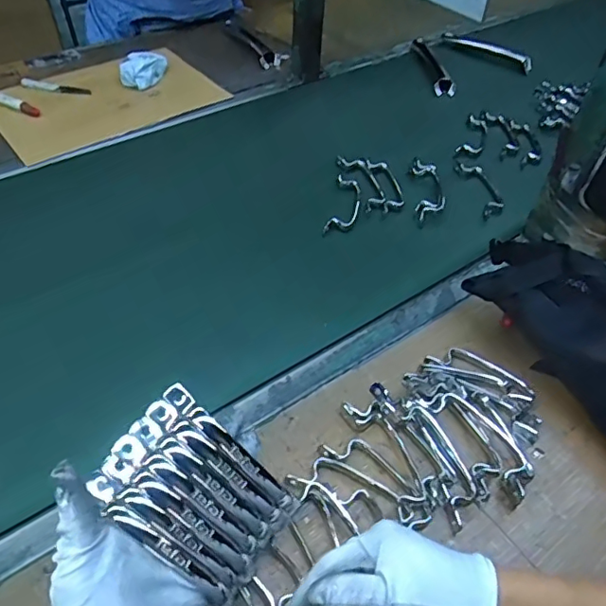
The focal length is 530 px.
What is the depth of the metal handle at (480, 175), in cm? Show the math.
Edge pixels: (456, 161), (489, 218)
Physical size ~ 9.9 cm
Size in pixels = sqrt((489 - 456)**2 + (218 - 161)**2) = 66 px
Depth = focal length * physical size / size in pixels = 530 * 9.9 / 66 = 79.5 cm
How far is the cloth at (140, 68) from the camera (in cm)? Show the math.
Edge pixels: (119, 67), (168, 67)
Physical size ~ 8.9 cm
Size in pixels = 168 - 119 = 49 px
Depth = focal length * physical size / size in pixels = 530 * 8.9 / 49 = 96.3 cm
